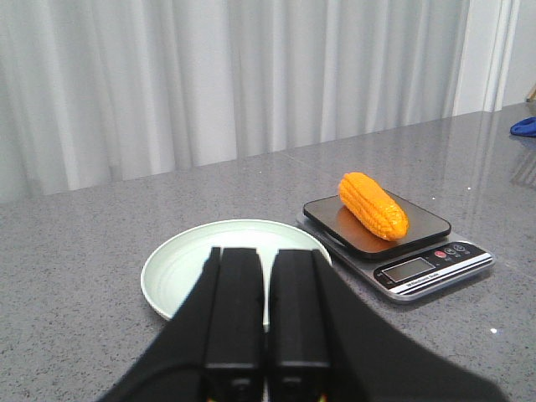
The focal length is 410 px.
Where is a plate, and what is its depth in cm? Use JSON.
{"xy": [172, 270], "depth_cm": 45.8}
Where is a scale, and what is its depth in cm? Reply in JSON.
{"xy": [408, 268], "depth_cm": 42.8}
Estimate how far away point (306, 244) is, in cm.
47.6
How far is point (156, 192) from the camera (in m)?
0.70
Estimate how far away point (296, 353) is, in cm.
7.8
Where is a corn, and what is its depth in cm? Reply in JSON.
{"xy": [362, 194], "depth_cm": 48.0}
